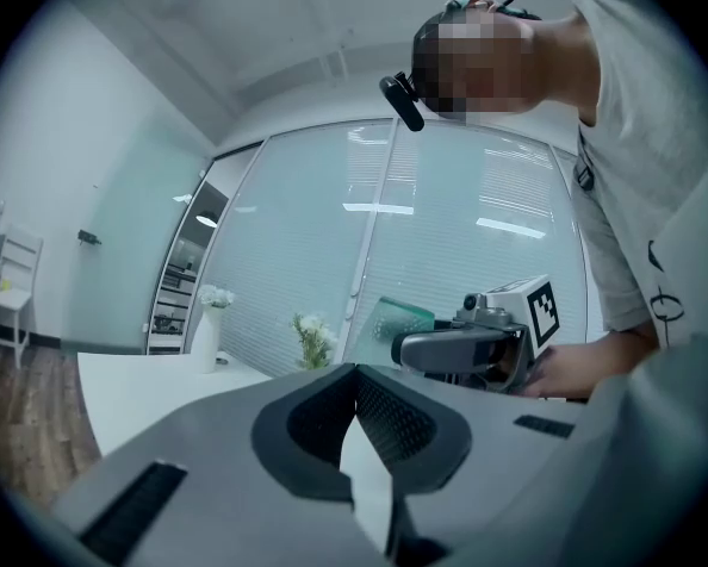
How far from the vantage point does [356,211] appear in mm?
828

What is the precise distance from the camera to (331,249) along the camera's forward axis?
2.667 feet

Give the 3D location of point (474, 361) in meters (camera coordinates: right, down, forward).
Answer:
(0.088, 0.057, 0.111)

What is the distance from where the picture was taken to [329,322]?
0.734m

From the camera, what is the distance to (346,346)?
694 millimetres

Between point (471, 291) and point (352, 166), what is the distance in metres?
0.883

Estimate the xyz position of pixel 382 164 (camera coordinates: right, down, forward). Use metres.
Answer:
(0.150, -0.640, 0.859)

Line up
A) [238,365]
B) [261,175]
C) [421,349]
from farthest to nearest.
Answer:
[261,175], [238,365], [421,349]

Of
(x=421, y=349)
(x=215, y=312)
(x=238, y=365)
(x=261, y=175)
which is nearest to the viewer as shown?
(x=421, y=349)

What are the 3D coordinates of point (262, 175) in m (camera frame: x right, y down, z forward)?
(-0.661, -0.781, 1.107)

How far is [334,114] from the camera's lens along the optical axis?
3.371 feet

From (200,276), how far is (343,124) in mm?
1480

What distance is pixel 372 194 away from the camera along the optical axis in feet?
2.718

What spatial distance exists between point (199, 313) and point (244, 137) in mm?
1681

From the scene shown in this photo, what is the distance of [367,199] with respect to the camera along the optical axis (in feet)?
2.719

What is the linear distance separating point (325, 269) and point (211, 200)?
2265 millimetres

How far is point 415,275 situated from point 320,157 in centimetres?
94.3

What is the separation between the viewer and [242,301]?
886 millimetres

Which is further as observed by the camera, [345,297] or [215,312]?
[345,297]

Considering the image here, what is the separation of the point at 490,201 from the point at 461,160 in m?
0.295

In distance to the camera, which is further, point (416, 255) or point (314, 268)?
point (314, 268)

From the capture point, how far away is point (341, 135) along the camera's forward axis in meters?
1.002

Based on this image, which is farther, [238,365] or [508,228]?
[238,365]
